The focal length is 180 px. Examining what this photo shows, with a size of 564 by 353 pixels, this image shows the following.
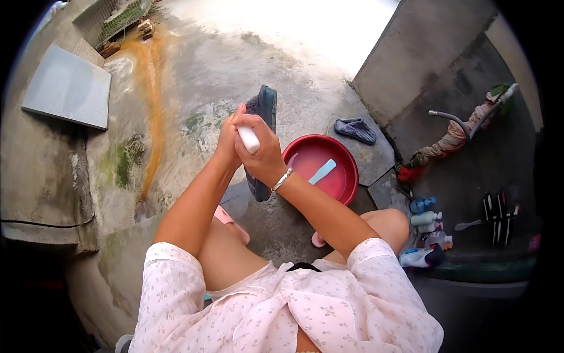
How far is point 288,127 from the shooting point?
101.5 cm

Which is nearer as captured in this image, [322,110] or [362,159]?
[362,159]

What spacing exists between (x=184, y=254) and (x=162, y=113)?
1.055 meters

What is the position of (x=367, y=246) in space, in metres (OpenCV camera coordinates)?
(0.161, 0.125, 0.266)

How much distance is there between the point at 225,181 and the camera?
13.33 inches

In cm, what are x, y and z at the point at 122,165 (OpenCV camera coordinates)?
(-99.3, -5.4, 88.1)

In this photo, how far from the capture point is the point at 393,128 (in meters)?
0.916

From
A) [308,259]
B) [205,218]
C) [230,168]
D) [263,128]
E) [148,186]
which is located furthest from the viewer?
[148,186]

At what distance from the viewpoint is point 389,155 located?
0.949 metres

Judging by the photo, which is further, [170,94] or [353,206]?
[170,94]

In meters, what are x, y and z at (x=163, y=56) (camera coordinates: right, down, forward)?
(-0.894, -0.953, 1.036)

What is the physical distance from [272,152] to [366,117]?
39.76 inches

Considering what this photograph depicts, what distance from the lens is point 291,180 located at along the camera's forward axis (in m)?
0.320

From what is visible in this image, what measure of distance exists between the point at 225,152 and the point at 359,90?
3.665 feet

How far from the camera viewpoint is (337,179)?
0.888m

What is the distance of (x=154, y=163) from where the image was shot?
36.48 inches

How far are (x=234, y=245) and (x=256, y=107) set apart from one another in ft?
1.056

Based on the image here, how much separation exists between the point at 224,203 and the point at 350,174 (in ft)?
2.003

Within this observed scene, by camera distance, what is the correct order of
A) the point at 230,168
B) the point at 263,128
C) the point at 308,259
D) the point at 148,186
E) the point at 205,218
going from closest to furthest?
1. the point at 263,128
2. the point at 205,218
3. the point at 230,168
4. the point at 308,259
5. the point at 148,186

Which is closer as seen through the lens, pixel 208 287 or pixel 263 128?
pixel 263 128

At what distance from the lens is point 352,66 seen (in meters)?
1.128

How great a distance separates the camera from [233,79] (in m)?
1.038

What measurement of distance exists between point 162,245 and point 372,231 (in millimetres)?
370
